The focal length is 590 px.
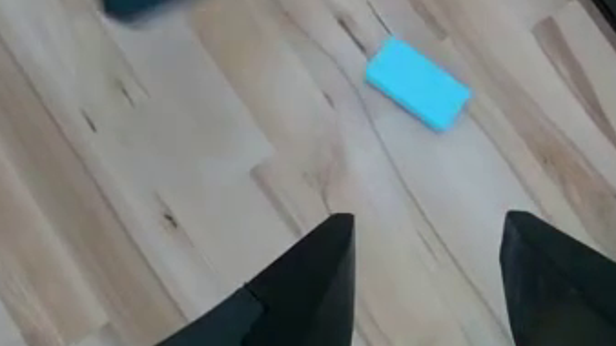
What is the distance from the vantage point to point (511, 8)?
0.371 meters

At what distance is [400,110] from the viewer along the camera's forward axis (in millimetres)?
366

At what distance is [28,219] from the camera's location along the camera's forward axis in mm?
364

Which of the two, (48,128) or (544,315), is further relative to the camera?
(48,128)

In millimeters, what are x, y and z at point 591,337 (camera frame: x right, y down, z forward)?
(33, 19, 67)

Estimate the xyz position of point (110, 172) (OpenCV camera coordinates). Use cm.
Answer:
(-11.6, -0.1, 36.6)

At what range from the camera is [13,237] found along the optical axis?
1.191ft

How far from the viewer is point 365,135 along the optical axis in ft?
1.197

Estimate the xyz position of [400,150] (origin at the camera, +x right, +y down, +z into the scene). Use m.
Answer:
(0.058, -0.014, 0.363)

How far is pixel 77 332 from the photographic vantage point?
356mm

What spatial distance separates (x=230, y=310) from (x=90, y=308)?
314mm

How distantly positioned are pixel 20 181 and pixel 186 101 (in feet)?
0.347

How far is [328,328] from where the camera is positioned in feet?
0.263

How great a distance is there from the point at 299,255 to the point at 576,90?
33.5 centimetres

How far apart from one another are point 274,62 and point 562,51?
0.187m

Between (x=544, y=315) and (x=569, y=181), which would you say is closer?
(x=544, y=315)

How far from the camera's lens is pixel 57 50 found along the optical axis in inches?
14.76

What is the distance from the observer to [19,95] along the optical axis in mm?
372

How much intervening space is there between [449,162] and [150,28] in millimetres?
204

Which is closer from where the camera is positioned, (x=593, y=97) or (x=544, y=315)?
(x=544, y=315)

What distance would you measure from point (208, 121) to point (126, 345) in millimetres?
137
